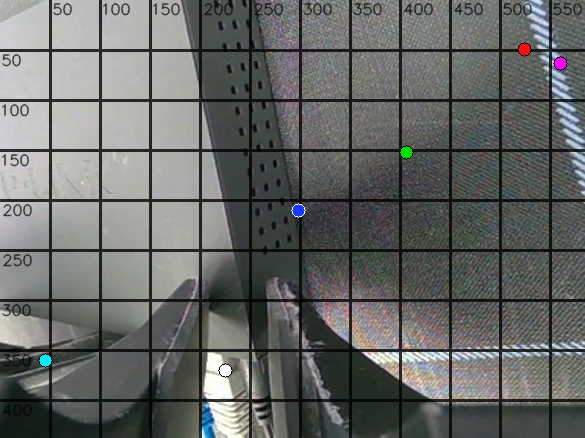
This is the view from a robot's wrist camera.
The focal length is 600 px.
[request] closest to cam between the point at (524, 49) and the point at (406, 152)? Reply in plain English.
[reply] Of the point at (524, 49) and the point at (406, 152), the lower depth value goes to the point at (524, 49).
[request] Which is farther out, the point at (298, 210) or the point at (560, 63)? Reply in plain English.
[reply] Of the point at (298, 210) and the point at (560, 63), the more remote from the camera is the point at (298, 210).
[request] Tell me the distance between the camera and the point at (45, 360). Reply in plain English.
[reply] The estimated depth of the point at (45, 360) from the camera is 19.9 cm.
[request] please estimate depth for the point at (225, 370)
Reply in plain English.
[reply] The point at (225, 370) is at a depth of 16.7 cm.
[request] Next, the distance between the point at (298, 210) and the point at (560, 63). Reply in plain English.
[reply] The point at (560, 63) lies at a distance from the point at (298, 210) of about 7.1 cm.
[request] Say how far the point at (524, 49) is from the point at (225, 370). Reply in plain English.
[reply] distance from the point at (524, 49) to the point at (225, 370) is roughly 11.0 cm
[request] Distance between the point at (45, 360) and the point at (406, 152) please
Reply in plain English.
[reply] The straight-line distance between the point at (45, 360) and the point at (406, 152) is 14.2 cm.
